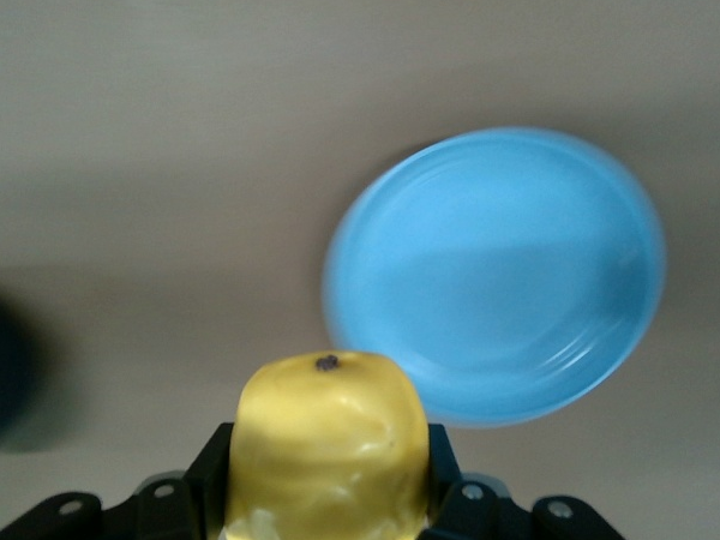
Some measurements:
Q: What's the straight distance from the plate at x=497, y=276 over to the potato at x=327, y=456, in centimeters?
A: 21.2 cm
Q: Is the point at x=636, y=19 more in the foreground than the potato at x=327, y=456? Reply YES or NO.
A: NO
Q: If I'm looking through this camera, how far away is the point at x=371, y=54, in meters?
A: 0.268 m
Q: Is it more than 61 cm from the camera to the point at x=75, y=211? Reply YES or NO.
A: NO
